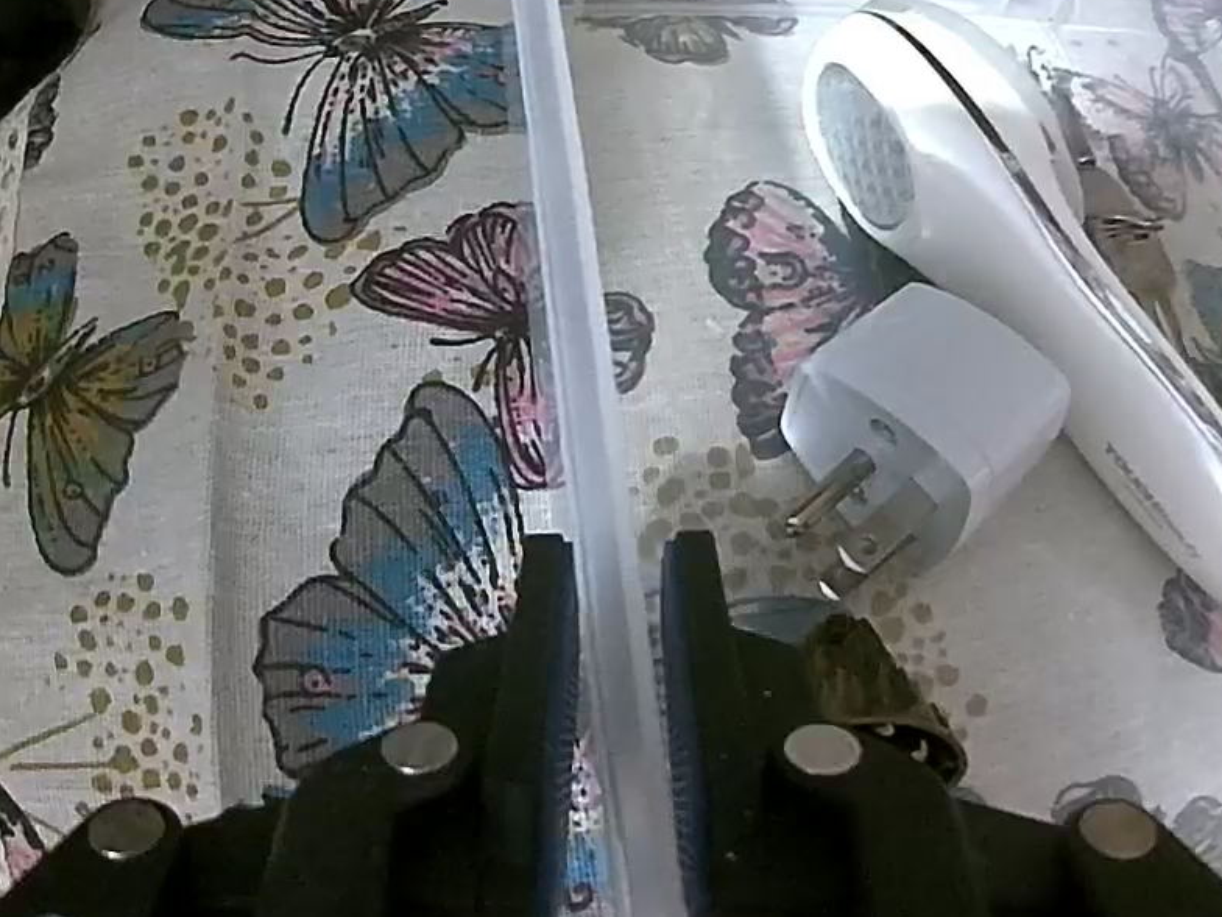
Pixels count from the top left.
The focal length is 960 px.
Query: Which side of the white plug adapter do I nudge, left or right, so it ends up closer to the middle of the image?
Result: Right.
Query: Which side of the image centre is crowded by the white plug adapter, left or right?
Result: Right.
